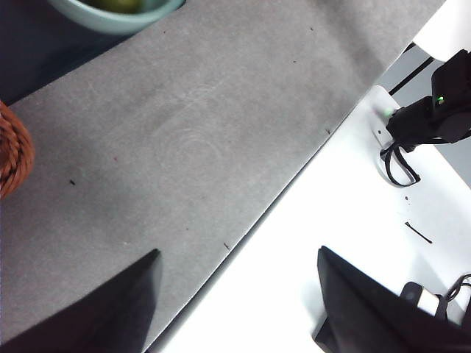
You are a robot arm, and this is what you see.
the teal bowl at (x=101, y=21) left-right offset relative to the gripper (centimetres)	11.4 left
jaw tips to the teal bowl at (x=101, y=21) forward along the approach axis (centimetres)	19.6
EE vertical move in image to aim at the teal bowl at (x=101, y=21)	up
